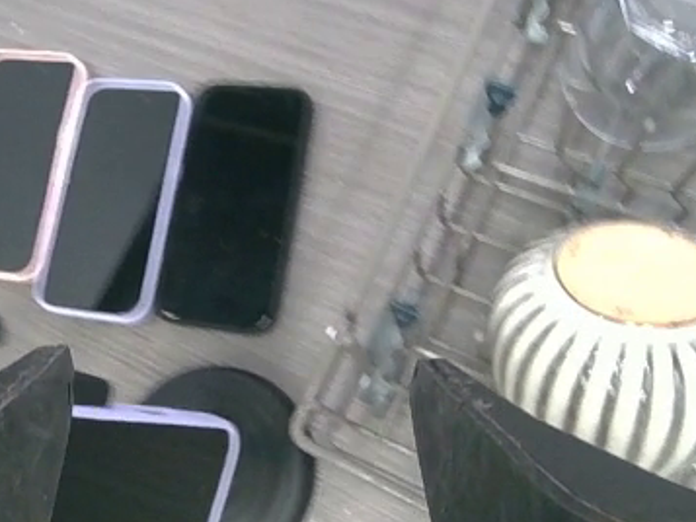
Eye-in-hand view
Prompt: If the striped mug were pushed a little toward the right edge of the frame, would it get farther from the centre?
Options: no | yes
Response: yes

Prompt: Which answer, left or right, is the true side of the gripper where the striped mug sits in the camera view?
Options: left | right
Response: right

Prompt: Could the gripper sweep through the whole left half of the photo and hit the part of the dish rack at column 482, row 184?
Options: no | yes
Response: no

Prompt: To move the dish rack at column 482, row 184 farther from the frame's centre, would a right or left pan of the camera help?
Options: right | left
Response: left

